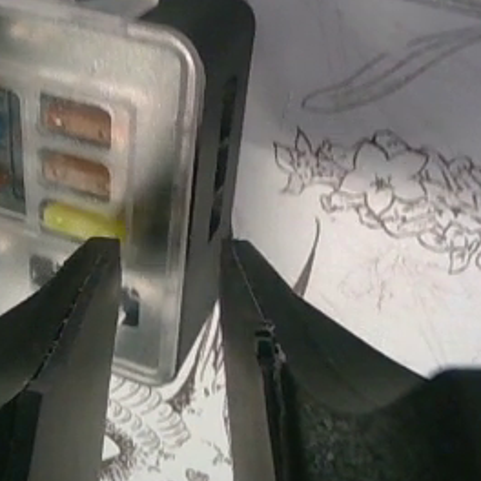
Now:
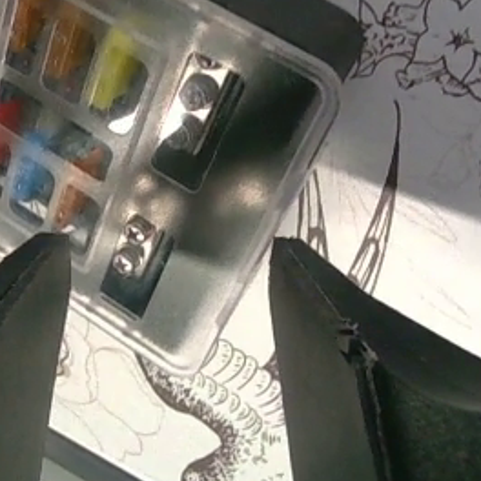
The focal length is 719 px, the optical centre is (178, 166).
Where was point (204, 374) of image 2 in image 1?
[112, 398]
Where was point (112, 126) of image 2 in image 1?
moved
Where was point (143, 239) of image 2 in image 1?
moved
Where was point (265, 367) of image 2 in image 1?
[169, 400]
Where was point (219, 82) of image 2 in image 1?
moved
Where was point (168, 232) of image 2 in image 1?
moved
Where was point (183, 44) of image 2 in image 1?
moved
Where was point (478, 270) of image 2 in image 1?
hidden
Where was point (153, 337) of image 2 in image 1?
moved
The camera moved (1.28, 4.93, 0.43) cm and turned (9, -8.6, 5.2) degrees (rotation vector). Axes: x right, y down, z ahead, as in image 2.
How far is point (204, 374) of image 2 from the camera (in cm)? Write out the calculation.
Same point in image 1: (112, 398)
Lens distortion: small
Without the rotation = (112, 398) rotated by (-9, 8.6, -5.2) degrees = (248, 531)
Shift in y = 531 - 374 = 157 px
Pixels from centre = 531 - 166 = 365 px
Depth = (focal length * move down - pixels from centre * move ahead) / shift = (719 * 4.93 - 365 * 0.43) / 157 = (3544.67 - 156.95) / 157 = 3387.72 / 157 = 21.6 cm
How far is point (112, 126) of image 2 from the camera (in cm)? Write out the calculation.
Same point in image 1: it moved, so can't triangulate
Estimated depth ≈ 15.2 cm
